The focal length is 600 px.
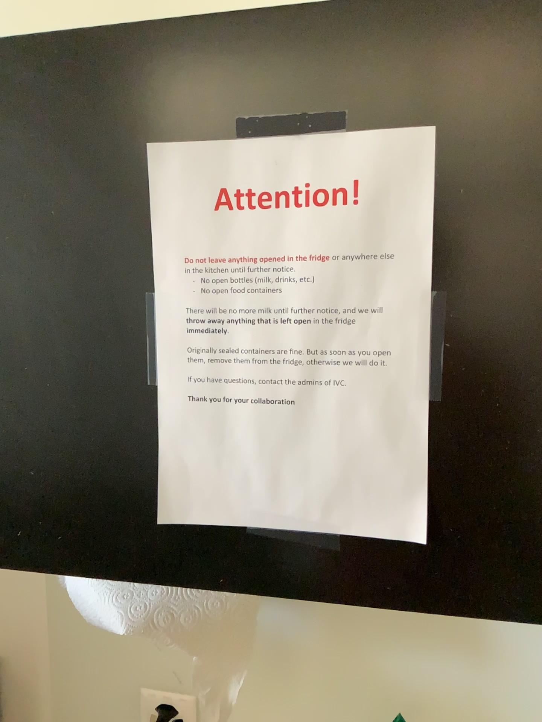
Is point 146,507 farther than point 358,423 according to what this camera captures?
Yes

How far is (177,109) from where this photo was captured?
456mm

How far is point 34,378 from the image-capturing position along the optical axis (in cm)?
51

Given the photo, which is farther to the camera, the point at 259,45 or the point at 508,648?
the point at 508,648

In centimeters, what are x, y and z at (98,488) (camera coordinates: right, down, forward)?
(-14, 11, 50)

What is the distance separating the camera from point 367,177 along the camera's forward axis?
430 millimetres

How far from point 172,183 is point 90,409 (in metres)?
0.19

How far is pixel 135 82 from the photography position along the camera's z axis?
0.46m

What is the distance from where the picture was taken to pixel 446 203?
1.38 ft

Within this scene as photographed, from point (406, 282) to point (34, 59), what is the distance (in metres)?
0.34

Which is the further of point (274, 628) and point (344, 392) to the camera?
point (274, 628)

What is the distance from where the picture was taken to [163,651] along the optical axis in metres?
0.86

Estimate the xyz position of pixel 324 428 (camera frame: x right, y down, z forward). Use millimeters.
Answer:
(41, 57, 456)

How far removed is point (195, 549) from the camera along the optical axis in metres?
0.49

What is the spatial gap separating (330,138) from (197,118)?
102 millimetres

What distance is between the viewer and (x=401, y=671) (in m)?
0.82

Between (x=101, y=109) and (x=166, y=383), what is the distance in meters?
0.22

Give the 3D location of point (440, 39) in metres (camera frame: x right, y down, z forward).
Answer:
(0.12, -0.21, 0.41)

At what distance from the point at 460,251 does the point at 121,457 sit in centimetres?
31

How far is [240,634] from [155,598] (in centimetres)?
11

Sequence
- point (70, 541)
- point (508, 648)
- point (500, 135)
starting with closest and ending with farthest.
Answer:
point (500, 135) → point (70, 541) → point (508, 648)

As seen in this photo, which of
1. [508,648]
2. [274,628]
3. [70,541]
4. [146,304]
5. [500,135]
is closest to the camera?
[500,135]

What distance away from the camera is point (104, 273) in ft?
1.58
